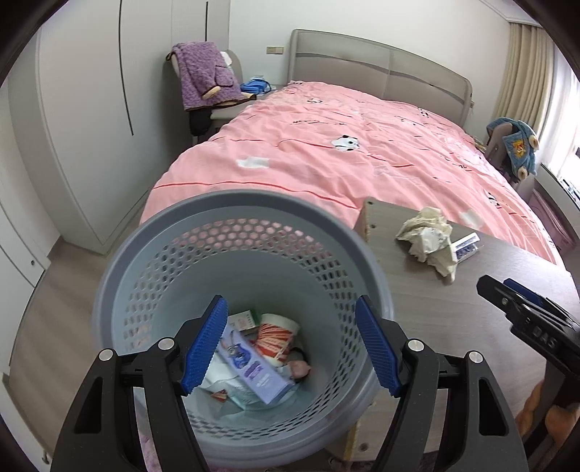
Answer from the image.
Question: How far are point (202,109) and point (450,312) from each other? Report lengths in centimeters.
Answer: Approx. 143.4 centimeters

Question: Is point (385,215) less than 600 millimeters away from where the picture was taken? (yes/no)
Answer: Yes

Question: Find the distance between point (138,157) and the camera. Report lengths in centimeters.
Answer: Approx. 103.4 centimeters

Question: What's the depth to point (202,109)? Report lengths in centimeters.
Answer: Approx. 106.6 centimeters

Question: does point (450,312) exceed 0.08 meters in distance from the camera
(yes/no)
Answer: Yes

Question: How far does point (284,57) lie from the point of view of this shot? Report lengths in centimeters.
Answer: Approx. 161.2 centimeters

